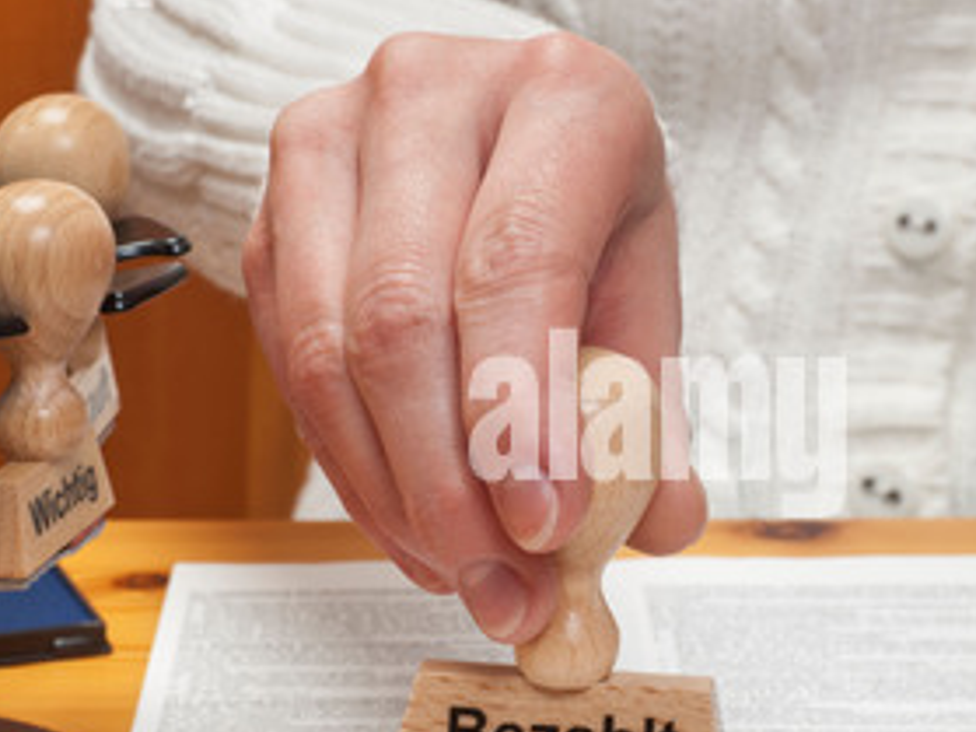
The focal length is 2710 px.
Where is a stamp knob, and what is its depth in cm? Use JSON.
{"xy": [603, 523], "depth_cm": 43.4}
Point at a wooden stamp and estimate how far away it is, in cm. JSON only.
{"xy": [571, 677], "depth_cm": 44.0}
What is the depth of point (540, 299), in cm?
42.2
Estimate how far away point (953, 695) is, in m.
0.53
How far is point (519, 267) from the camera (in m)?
0.42
